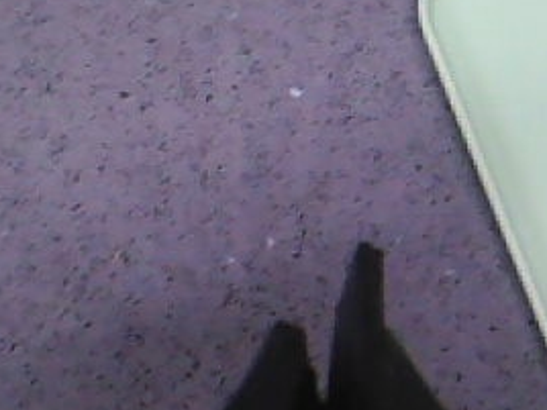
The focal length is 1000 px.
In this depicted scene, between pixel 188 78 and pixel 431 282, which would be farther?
pixel 188 78

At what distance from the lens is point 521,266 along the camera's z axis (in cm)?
33.9

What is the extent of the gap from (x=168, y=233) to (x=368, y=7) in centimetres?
11.8

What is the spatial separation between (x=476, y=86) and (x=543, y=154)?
0.117 ft

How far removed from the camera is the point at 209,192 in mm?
367

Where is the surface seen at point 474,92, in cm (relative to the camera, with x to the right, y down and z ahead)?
(7.6, -4.2, 37.1)

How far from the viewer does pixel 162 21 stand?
39.0 cm

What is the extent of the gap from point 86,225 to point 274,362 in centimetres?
26.0

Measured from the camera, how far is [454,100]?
1.180ft

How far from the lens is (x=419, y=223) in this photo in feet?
1.183

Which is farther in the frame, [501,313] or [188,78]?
[188,78]

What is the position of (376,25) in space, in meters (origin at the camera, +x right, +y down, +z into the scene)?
(0.040, -0.070, 0.386)

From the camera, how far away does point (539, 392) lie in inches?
13.38

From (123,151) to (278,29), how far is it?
7.6 centimetres

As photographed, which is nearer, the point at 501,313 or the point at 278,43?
the point at 501,313

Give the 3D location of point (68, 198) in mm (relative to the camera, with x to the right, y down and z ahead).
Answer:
(-74, -2, 369)

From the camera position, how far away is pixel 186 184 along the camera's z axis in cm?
36.9

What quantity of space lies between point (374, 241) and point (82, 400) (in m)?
0.114

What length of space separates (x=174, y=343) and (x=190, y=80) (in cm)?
10.0

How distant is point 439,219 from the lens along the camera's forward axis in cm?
36.1

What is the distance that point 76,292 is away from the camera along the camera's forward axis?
0.358 metres
